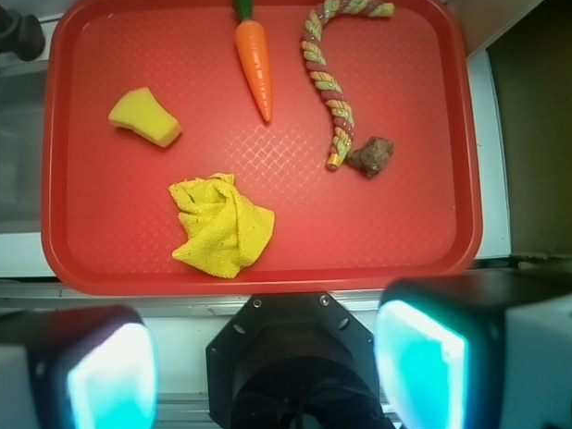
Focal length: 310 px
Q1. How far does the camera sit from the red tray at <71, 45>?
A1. Around 27.2 cm.

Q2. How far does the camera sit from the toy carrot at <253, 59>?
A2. Around 27.4 cm.

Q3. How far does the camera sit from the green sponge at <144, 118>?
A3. Around 25.0 cm.

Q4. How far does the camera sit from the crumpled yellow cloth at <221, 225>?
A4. Around 24.2 cm.

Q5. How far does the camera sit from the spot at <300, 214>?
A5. Around 28.6 cm.

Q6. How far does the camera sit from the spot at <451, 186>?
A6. Around 30.2 cm.

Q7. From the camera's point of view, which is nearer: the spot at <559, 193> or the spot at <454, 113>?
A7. The spot at <559, 193>.

